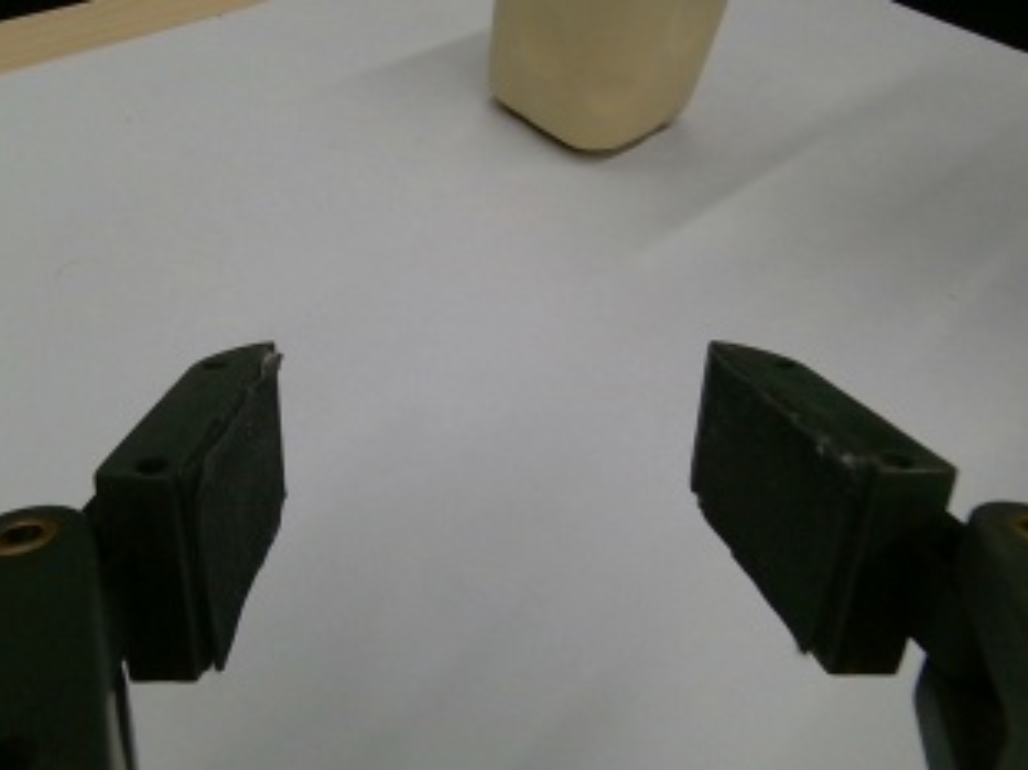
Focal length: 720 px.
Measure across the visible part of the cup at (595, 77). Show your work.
True span ≈ 9.8 cm
Endpoints: (490, 77), (699, 77)
Span in pixels = 699 − 490 = 209 px
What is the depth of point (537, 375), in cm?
25.2
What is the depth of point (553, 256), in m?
0.294
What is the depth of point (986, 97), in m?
0.418
